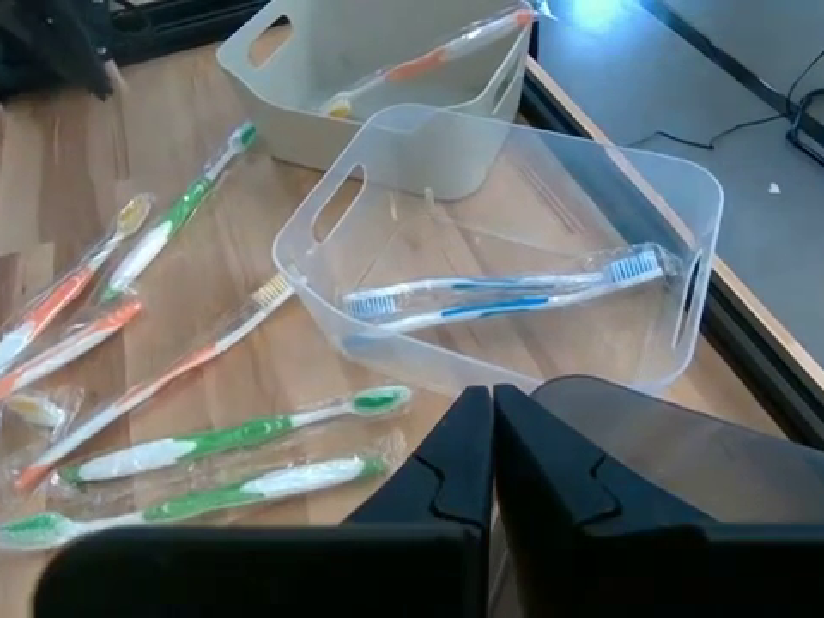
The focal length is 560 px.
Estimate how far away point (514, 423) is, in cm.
8.5
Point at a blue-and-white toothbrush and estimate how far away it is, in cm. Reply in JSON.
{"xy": [637, 268], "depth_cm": 30.6}
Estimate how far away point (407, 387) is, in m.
0.30
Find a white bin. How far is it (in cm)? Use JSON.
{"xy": [356, 35], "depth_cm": 45.6}
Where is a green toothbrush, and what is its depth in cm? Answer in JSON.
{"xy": [150, 246], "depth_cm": 37.7}
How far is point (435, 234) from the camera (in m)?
0.37
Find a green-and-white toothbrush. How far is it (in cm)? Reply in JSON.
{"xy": [150, 455], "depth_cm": 28.5}
